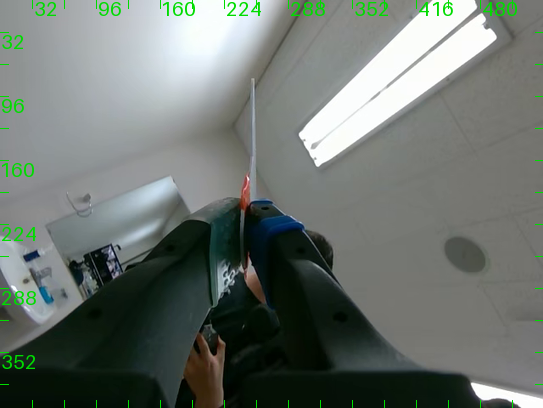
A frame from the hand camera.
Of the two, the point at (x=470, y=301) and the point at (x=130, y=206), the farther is the point at (x=130, y=206).
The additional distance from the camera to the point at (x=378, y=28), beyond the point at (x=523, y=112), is 0.26 meters.
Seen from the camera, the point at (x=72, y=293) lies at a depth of 2.17 meters.
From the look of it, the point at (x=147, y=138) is 2.16 meters from the camera.
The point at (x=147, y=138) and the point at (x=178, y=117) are 0.27 meters apart.
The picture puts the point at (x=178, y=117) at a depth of 2.09 meters.
